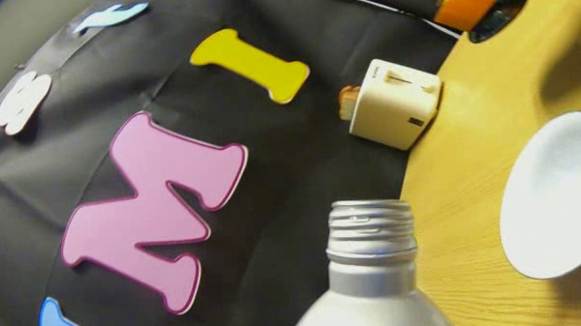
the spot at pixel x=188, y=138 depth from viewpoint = 58.9 cm
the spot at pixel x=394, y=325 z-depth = 6.7 cm
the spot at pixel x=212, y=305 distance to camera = 45.5 cm
